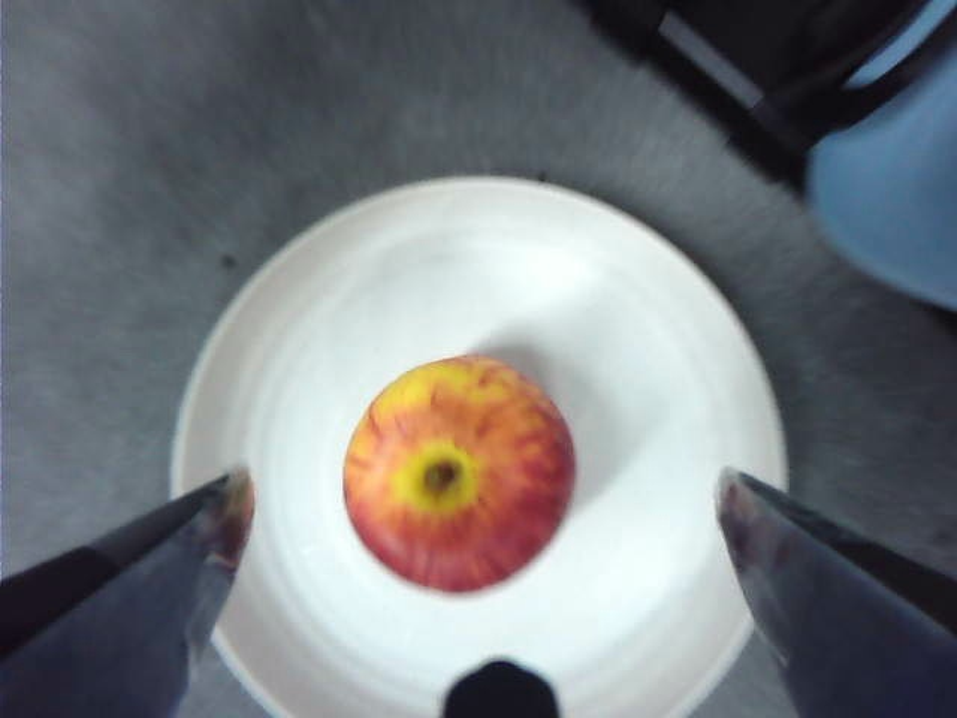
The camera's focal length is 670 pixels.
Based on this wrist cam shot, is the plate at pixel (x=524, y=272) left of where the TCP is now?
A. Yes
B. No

B. No

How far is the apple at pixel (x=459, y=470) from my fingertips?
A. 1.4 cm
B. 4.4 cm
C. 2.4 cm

B. 4.4 cm

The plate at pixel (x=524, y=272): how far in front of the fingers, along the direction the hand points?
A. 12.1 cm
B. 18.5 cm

A. 12.1 cm

